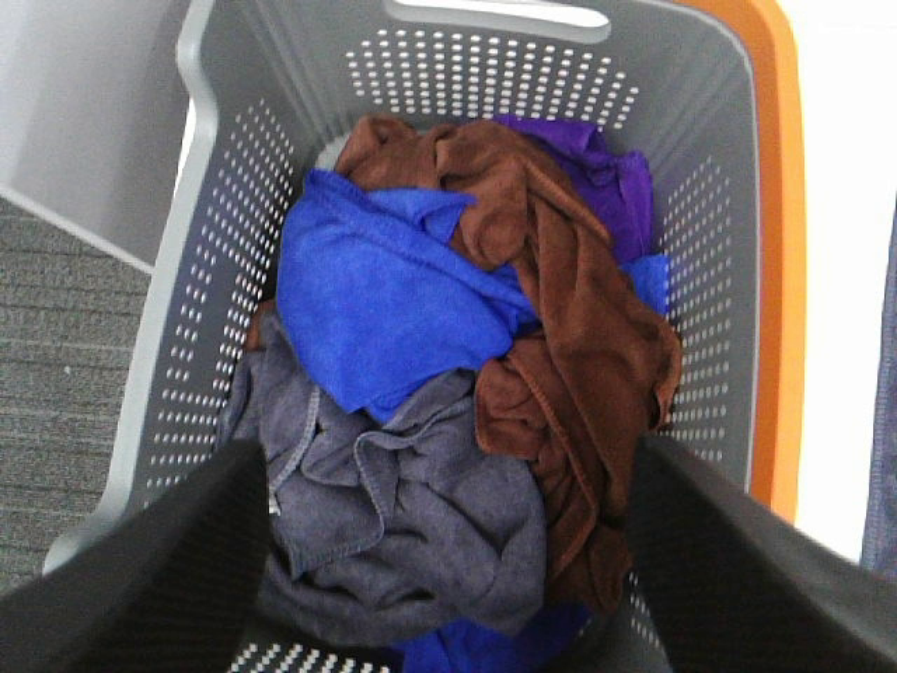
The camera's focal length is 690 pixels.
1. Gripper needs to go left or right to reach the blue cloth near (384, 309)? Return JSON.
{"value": "left"}
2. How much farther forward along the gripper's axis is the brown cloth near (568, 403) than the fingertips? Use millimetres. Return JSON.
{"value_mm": 232}
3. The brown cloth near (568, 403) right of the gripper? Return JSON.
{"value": true}
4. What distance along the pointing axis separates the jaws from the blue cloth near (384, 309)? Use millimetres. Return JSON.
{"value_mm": 269}
